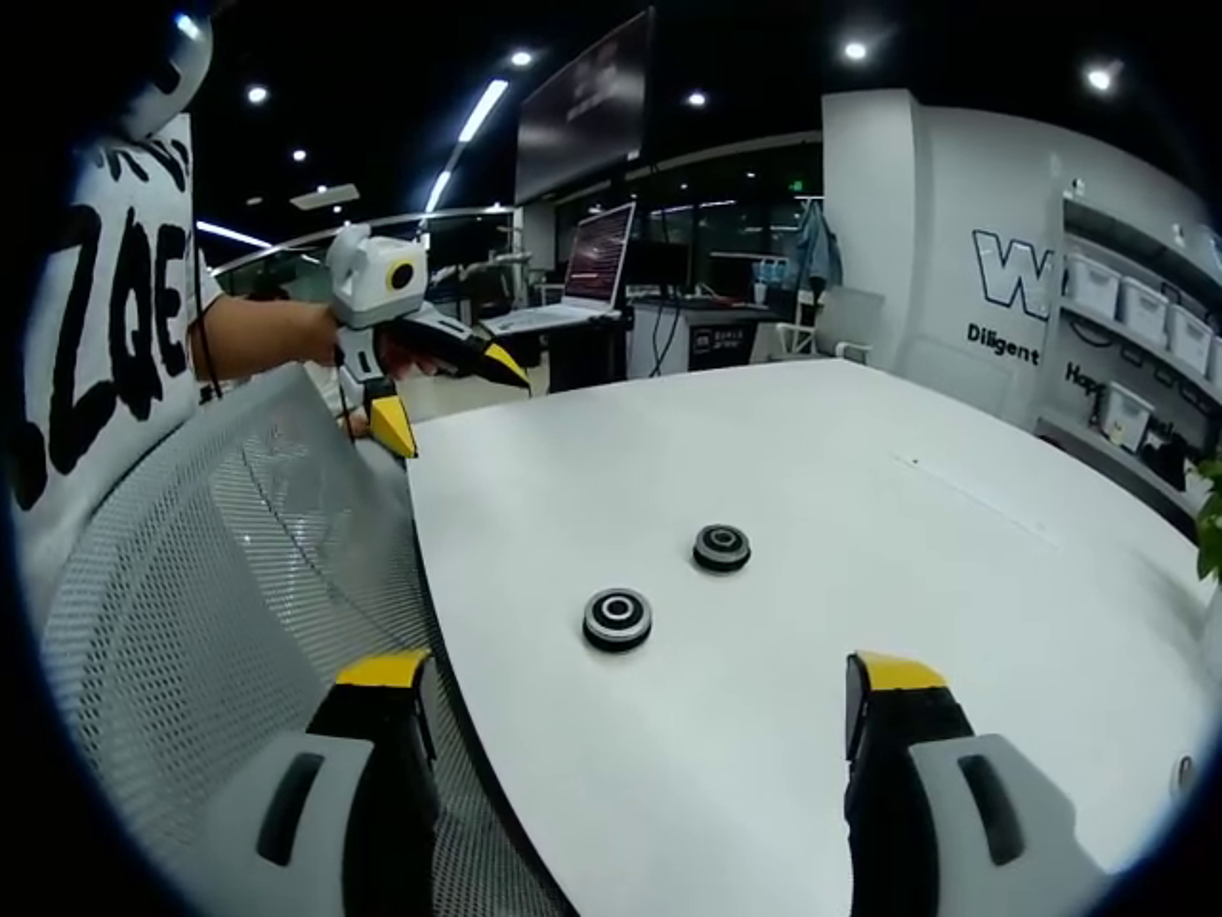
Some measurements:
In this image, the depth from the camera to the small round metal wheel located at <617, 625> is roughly 0.229 metres.
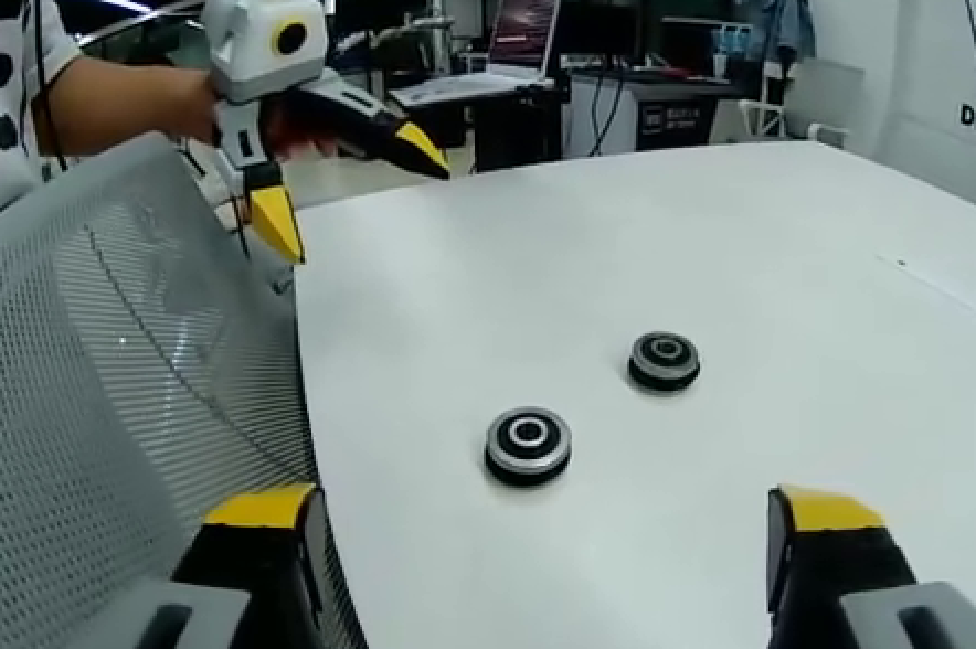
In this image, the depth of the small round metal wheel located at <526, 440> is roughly 0.219 metres.
